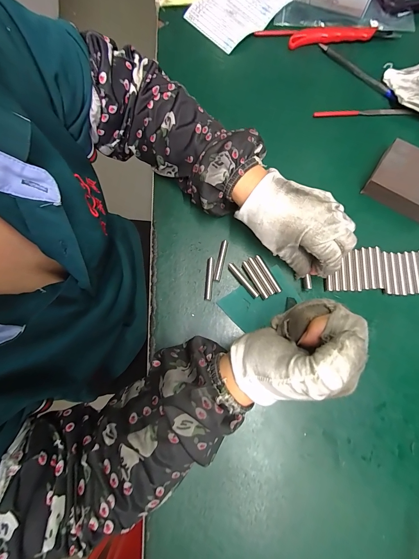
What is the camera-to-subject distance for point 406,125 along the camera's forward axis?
34.6 centimetres

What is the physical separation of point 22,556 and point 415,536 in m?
0.323

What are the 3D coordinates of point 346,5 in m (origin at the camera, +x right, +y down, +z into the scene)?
(0.185, -0.369, 0.352)

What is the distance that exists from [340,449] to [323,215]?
0.224 metres

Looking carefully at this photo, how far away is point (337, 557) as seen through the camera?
23.3 centimetres

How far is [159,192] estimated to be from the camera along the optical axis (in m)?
0.324

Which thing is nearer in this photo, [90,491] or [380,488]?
[90,491]

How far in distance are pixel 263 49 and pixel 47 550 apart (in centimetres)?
58.9

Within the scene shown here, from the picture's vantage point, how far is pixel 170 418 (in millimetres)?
191

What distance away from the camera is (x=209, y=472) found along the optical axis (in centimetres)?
25.2

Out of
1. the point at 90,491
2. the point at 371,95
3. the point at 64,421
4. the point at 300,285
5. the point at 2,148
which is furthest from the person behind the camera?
the point at 371,95

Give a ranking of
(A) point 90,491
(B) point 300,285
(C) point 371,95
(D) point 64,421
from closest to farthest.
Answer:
(A) point 90,491 → (D) point 64,421 → (B) point 300,285 → (C) point 371,95

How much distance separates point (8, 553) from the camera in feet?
0.561

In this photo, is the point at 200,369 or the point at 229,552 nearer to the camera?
the point at 200,369

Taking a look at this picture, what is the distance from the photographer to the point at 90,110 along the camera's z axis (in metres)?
0.247

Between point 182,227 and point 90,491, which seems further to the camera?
point 182,227

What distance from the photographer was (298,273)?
28.3cm

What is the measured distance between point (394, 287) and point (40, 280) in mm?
353

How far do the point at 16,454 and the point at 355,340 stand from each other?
0.234 metres

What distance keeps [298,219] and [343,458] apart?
232mm

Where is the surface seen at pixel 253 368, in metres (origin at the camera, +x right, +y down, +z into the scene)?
(0.030, 0.060, 0.178)

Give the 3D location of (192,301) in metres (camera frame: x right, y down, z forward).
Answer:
(-0.019, 0.025, 0.291)

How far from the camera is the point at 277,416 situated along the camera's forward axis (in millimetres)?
263
